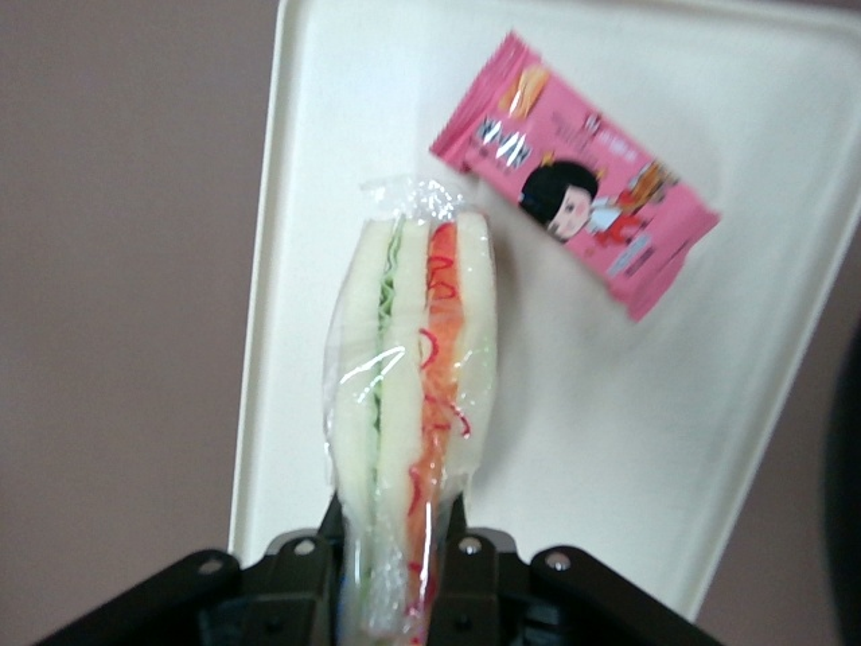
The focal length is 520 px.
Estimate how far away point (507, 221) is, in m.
0.248
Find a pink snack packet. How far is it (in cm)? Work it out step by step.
Position in the image: (521, 131)
Edges: (468, 89), (681, 265)
Size in pixels = sqrt((681 - 468)^2 + (265 - 89)^2) = 276 px
True size ≈ 11.5 cm
Distance = focal length * true size / size in pixels = 520 * 11.5 / 276 = 21.7 cm
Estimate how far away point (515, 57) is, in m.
0.205
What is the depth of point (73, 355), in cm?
31.0
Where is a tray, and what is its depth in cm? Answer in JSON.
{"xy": [632, 427], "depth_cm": 26.4}
